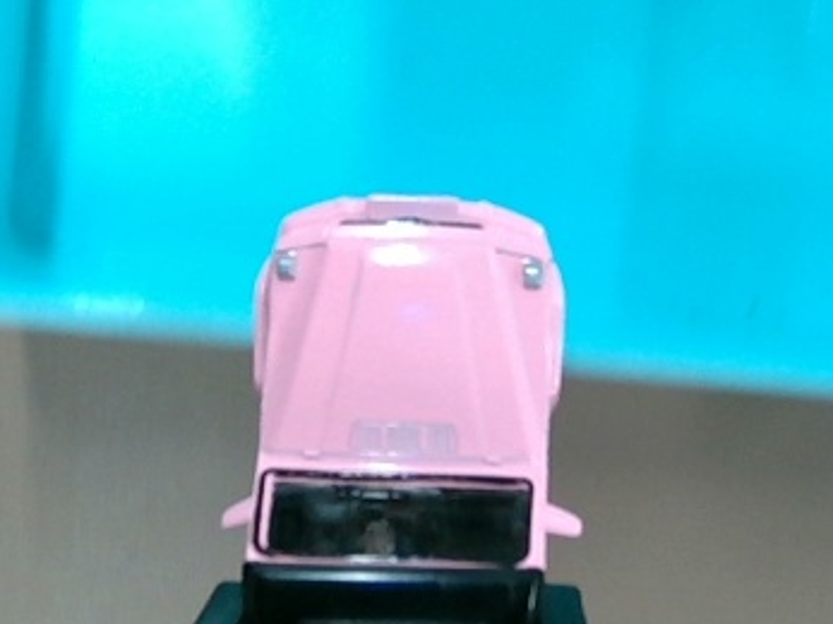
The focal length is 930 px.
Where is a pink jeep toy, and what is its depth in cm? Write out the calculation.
Location: (411, 310)
Endpoints: (401, 562), (409, 197)
Size in pixels = √((409 − 401)² + (562 − 197)²) = 365 px
True size ≈ 6.0 cm
Depth = focal length × true size / size in pixels = 930 × 6.0 / 365 = 15.3 cm
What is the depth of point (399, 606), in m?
0.140
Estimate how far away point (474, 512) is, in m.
0.148
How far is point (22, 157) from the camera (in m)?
0.283
